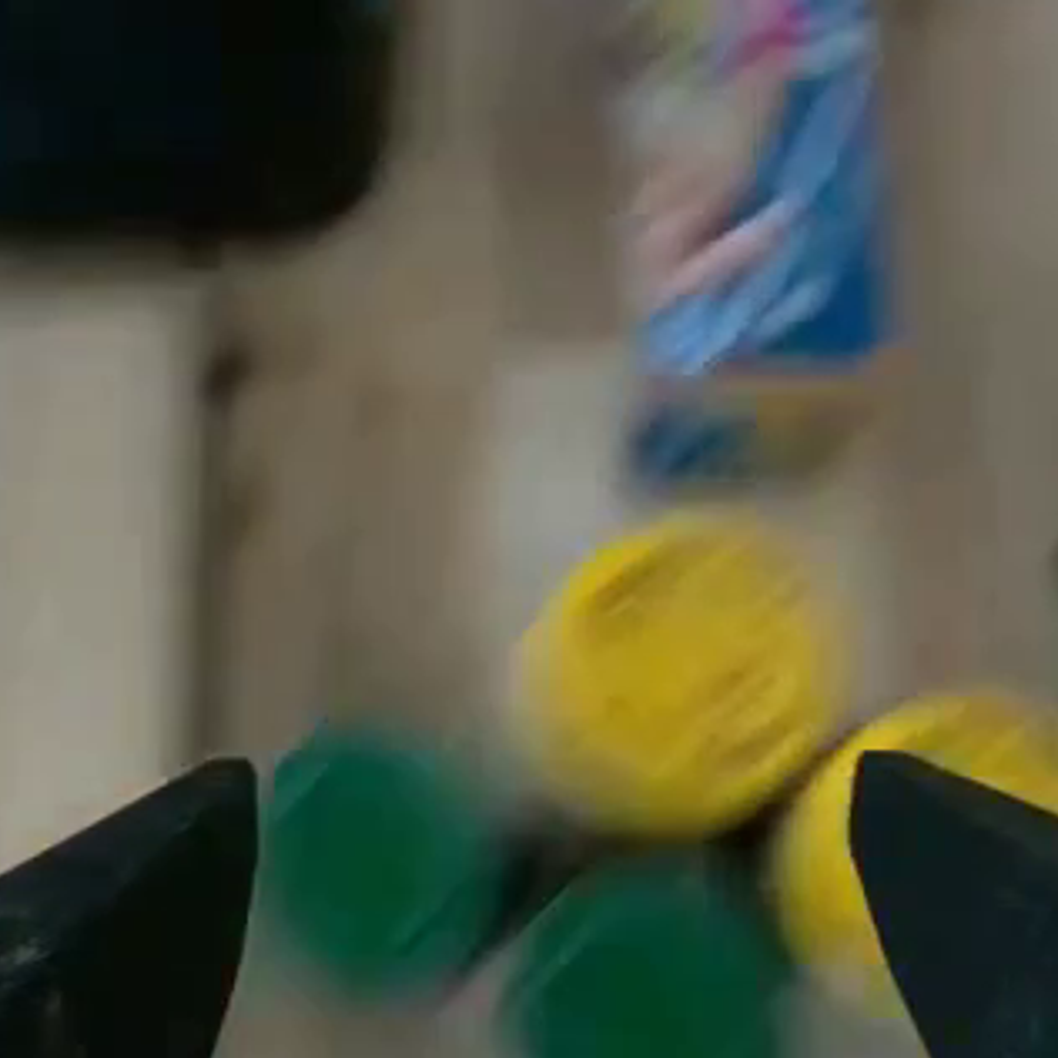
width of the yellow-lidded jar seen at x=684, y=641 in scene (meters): 0.06
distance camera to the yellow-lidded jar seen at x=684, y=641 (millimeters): 193
